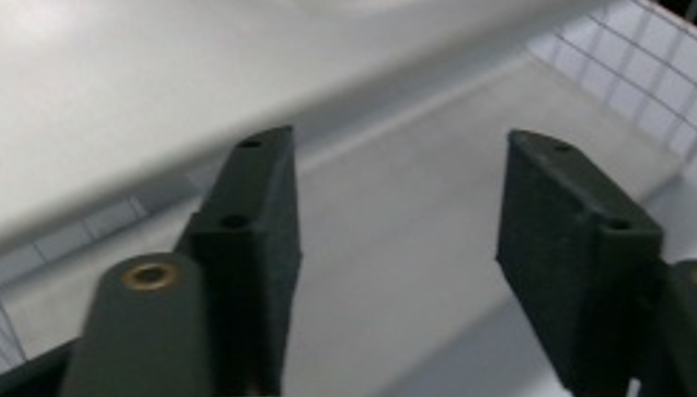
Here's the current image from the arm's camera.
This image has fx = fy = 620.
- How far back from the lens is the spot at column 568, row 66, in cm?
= 48
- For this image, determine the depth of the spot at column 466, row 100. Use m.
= 0.43
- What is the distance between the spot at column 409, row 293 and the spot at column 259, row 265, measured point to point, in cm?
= 25
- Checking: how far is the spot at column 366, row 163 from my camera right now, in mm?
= 384
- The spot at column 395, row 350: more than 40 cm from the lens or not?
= no
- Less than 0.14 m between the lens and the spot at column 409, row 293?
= no
